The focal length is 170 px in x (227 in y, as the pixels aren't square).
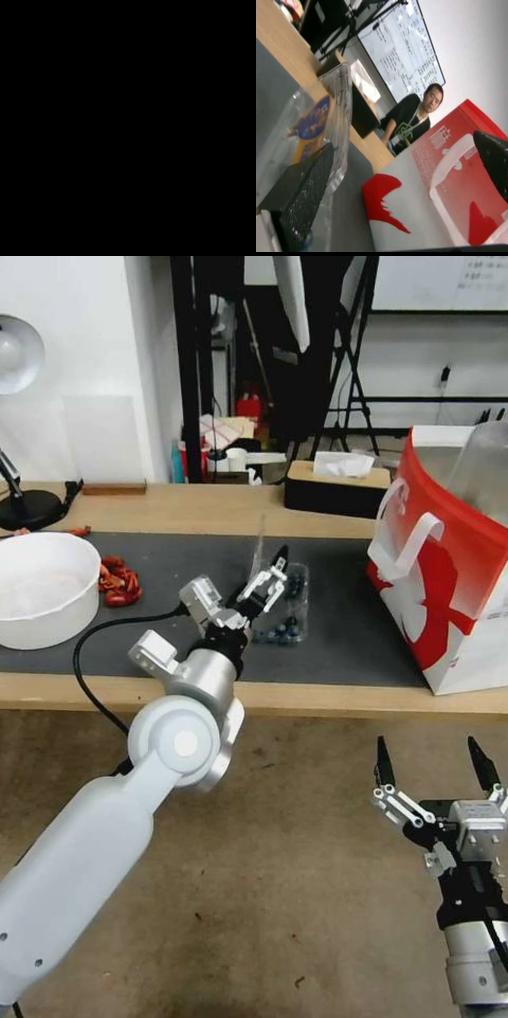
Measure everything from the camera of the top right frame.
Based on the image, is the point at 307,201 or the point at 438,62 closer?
the point at 307,201

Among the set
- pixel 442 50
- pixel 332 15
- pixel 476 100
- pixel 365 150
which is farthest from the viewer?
pixel 476 100

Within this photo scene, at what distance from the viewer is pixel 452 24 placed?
254.4 cm

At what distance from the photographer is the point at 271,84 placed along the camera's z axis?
313mm

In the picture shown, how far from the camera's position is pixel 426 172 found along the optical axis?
327mm

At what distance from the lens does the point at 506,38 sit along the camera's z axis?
2.75 metres

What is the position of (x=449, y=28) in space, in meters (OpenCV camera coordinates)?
(1.043, -1.124, 2.561)

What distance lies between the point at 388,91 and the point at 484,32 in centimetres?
171.2

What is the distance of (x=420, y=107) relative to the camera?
1.96 m

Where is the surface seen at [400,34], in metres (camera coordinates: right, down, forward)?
(0.281, -1.000, 2.481)

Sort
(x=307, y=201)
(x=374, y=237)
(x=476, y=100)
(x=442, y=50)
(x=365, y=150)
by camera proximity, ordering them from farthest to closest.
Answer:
(x=476, y=100) > (x=442, y=50) > (x=365, y=150) > (x=374, y=237) > (x=307, y=201)

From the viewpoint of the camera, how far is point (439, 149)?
33.2cm

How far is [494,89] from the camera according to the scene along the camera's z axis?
309.3cm

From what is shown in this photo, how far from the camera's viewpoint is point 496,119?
336.1 cm

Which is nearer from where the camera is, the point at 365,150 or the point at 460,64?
the point at 365,150

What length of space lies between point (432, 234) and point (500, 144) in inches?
8.88

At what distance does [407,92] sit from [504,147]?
9.559ft

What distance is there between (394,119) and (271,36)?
5.082 ft

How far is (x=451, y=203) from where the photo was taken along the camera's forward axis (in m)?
0.27

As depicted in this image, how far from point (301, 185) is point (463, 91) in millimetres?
3332

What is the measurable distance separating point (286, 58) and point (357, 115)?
237mm

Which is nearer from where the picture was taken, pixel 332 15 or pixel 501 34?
pixel 332 15

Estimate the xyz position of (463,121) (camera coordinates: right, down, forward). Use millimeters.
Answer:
(161, -8, 329)
